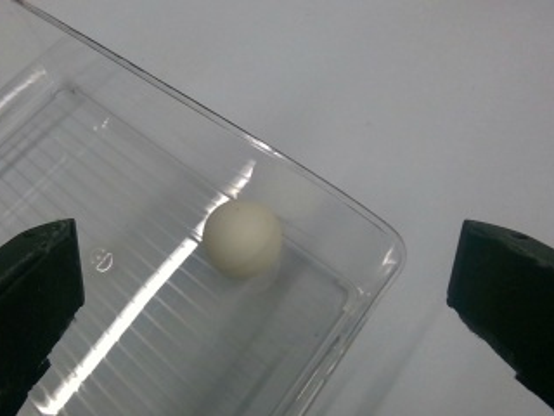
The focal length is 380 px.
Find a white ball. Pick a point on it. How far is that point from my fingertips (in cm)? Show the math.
Where the fingertips would meet: at (266, 229), depth ≈ 11.2 cm
White ball: at (243, 234), depth ≈ 17.5 cm
Forward = object depth - fingertip depth = 17.5 - 11.2 = 6.3 cm
Right of the fingertips ≈ -0.5 cm
Down from the fingertips ≈ 0.6 cm
Distance = √(forward² + right² + down²) = √(6.3² + (-0.5)² + 0.6²) = 6.3 cm
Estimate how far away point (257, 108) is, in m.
0.25
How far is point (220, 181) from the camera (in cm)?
23.2
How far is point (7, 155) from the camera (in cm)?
25.8
